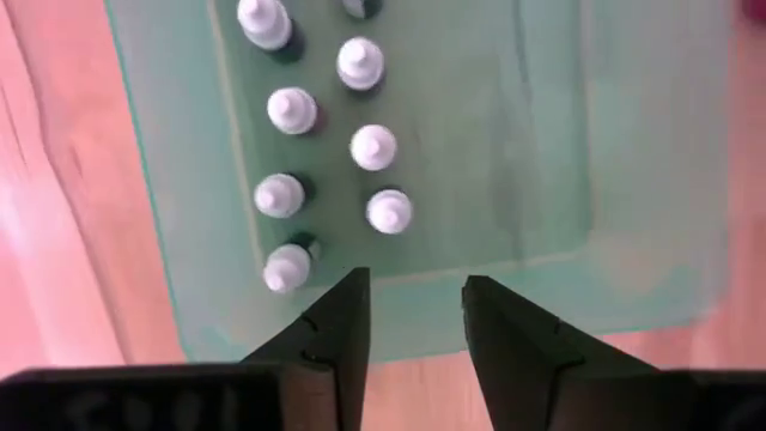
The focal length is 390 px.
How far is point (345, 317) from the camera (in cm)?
7.4
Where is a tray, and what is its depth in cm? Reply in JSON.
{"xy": [622, 143], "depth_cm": 18.6}
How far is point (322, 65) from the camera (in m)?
0.180
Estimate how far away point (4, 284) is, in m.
0.196
